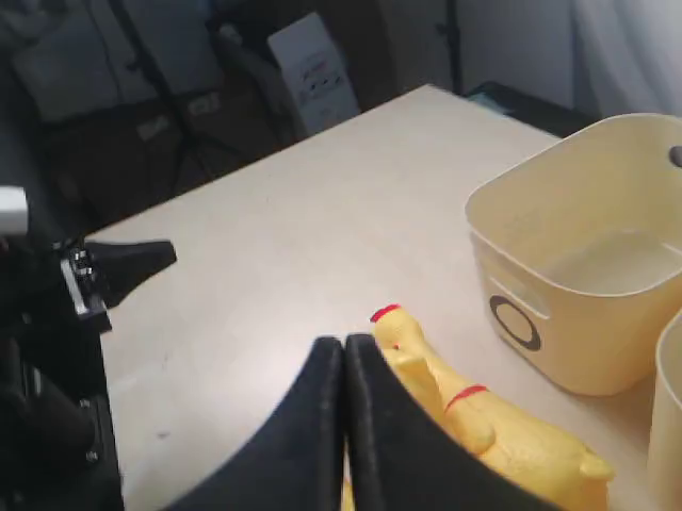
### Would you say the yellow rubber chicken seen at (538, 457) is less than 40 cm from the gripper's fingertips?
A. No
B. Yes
B

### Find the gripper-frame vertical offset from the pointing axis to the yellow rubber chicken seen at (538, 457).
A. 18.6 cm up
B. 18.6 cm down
B

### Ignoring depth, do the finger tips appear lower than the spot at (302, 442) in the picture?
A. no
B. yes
A

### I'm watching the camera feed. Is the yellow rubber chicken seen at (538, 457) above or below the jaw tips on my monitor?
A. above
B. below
B

